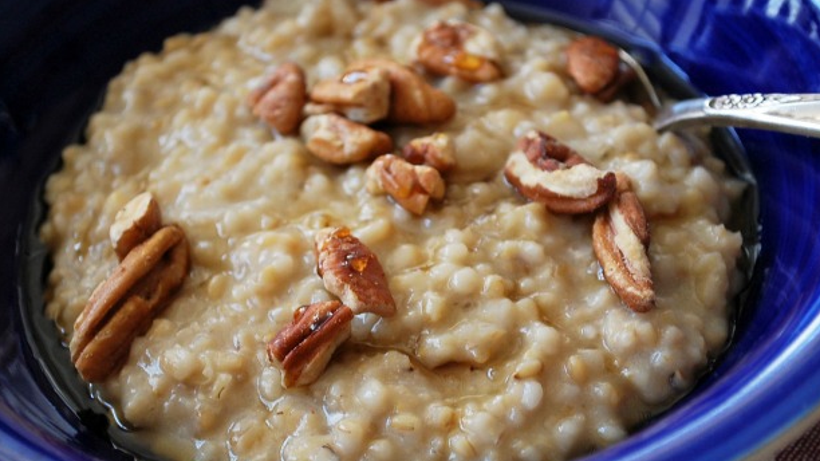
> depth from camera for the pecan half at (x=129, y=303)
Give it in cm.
25.1 cm.
